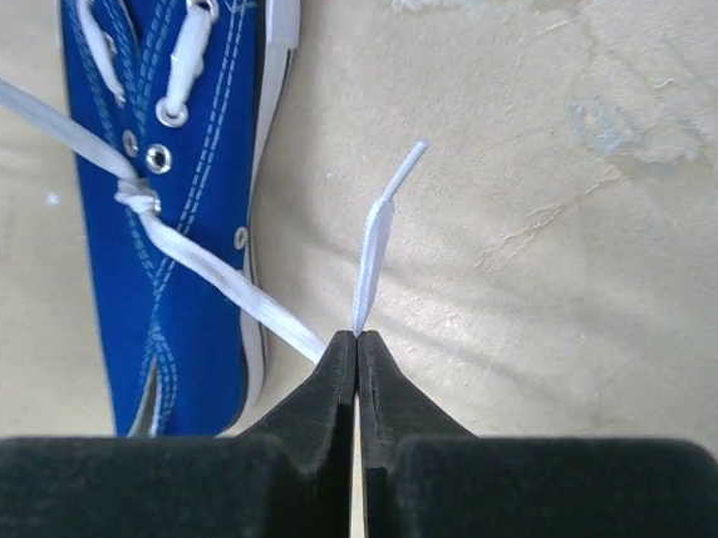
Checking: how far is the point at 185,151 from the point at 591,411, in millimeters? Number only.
189
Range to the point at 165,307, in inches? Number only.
7.6
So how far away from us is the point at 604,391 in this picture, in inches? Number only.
8.7
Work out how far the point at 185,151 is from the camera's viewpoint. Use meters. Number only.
0.182
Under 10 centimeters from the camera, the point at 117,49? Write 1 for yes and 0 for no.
0
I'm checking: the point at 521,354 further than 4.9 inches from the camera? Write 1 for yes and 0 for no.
1
